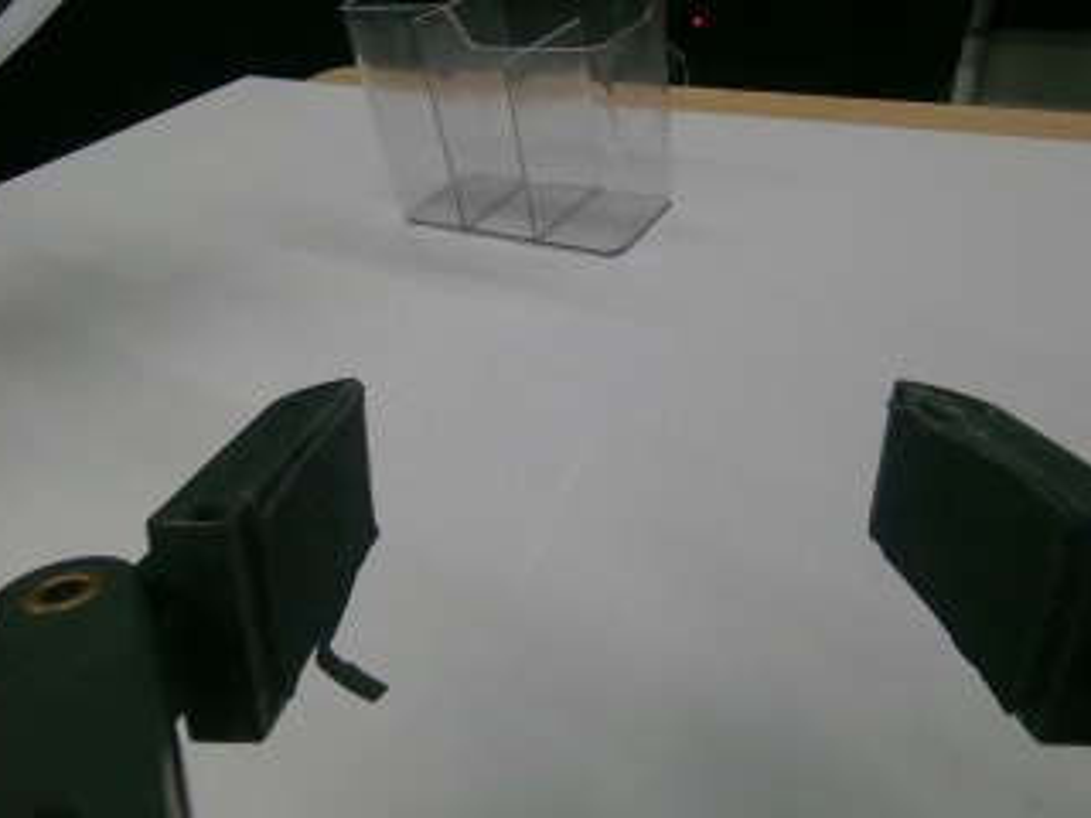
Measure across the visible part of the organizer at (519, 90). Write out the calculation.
Real span ≈ 13.3 cm
Opposite edges: (376, 126), (666, 126)
Apparent span = 666 − 376 = 290 px
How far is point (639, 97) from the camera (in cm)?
29.5
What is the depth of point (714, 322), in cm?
27.8
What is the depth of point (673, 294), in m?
0.295
